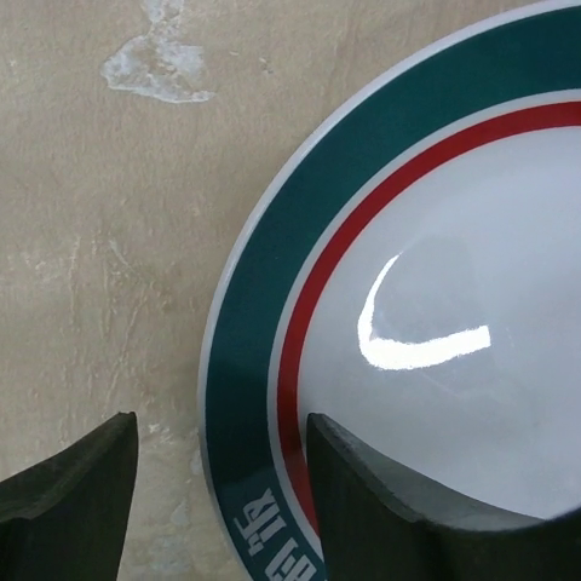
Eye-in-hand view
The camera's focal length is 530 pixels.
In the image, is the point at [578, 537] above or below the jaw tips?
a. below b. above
a
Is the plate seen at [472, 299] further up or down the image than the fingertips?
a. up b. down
a
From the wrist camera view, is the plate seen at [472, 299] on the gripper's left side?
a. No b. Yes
a
